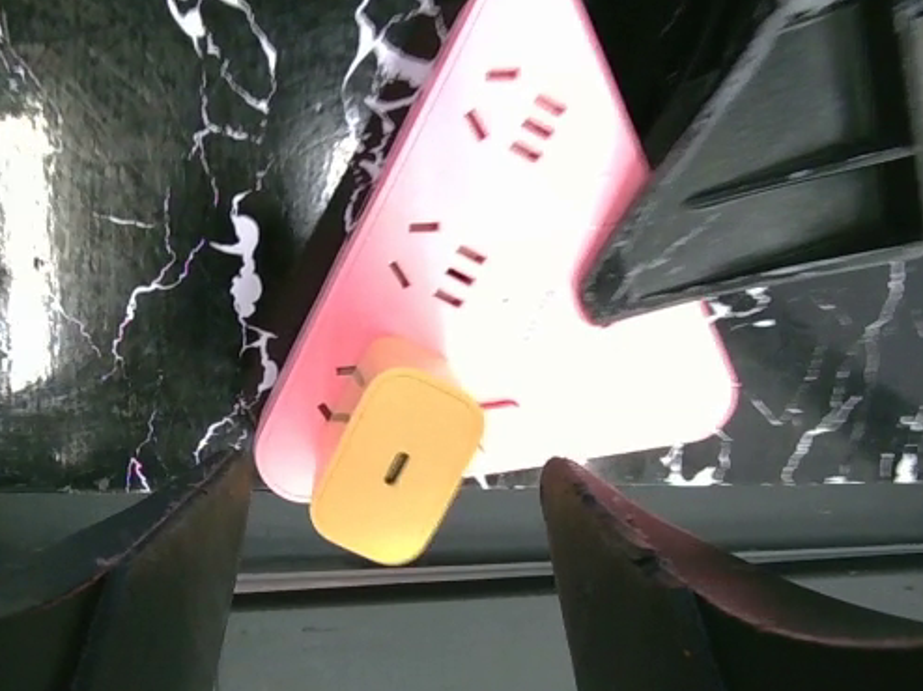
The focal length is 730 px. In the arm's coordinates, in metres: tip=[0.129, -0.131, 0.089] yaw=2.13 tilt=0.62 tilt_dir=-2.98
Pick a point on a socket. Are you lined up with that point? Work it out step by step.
Socket: at (516, 165)
Where the gripper would land if it went straight down: (383, 461)
Offset right in the picture ≈ 0.044 m
Offset up in the picture ≈ 0.062 m
Picture right, in the arm's axes = (cos(yaw), sin(yaw)) = (cos(2.13), sin(2.13)) = (-0.531, 0.848)
Picture up, in the arm's axes = (-sin(yaw), cos(yaw)) = (-0.848, -0.531)
Move = offset right · picture right + offset up · picture up = 0.044 · (-0.531, 0.848) + 0.062 · (-0.848, -0.531) = (-0.076, 0.004) m
Target = tip + move = (0.129, -0.131) + (-0.076, 0.004) = (0.053, -0.127) m
Distance to move = √((-0.076)² + 0.004²) = 0.076 m
Lined up (within 0.02 m)? 0.076 ≥ 0.02, so no
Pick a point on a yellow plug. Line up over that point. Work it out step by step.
Yellow plug: at (404, 434)
Where the gripper would land if it went straight down: (383, 461)
Offset right in the picture ≈ 0.005 m
Offset up in the picture ≈ 0.005 m
Picture right, in the arm's axes = (cos(yaw), sin(yaw)) = (cos(2.13), sin(2.13)) = (-0.531, 0.848)
Picture up, in the arm's axes = (-sin(yaw), cos(yaw)) = (-0.848, -0.531)
Move = offset right · picture right + offset up · picture up = 0.005 · (-0.531, 0.848) + 0.005 · (-0.848, -0.531) = (-0.007, 0.002) m
Target = tip + move = (0.129, -0.131) + (-0.007, 0.002) = (0.122, -0.129) m
Distance to move = √((-0.007)² + 0.002²) = 0.007 m
Already lined up (within 0.02 m)? 0.007 < 0.02, so yes
